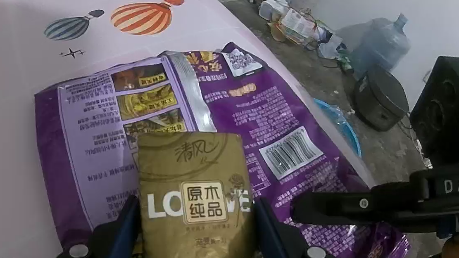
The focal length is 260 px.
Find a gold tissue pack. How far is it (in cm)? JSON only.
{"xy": [197, 212], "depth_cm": 9.6}
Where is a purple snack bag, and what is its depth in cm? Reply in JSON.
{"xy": [234, 121], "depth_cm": 14.9}
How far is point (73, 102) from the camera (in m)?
0.128
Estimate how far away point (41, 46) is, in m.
0.173
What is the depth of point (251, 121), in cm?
15.2
